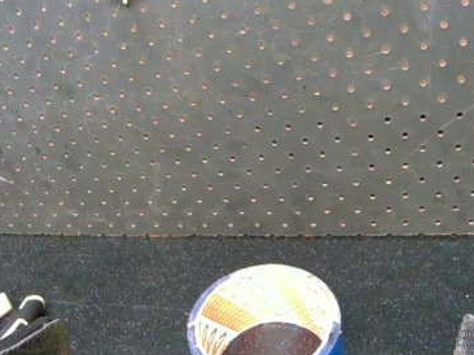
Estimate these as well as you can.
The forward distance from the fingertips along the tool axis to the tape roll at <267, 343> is 13.3 cm.
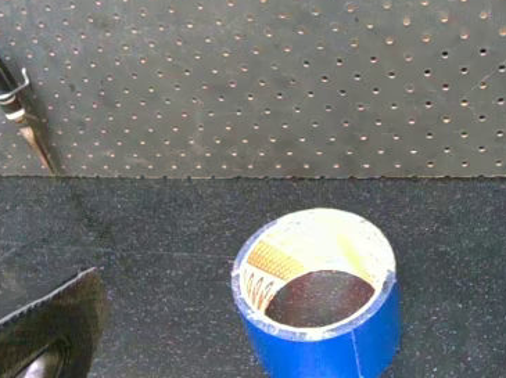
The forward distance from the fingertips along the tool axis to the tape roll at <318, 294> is 13.3 cm.
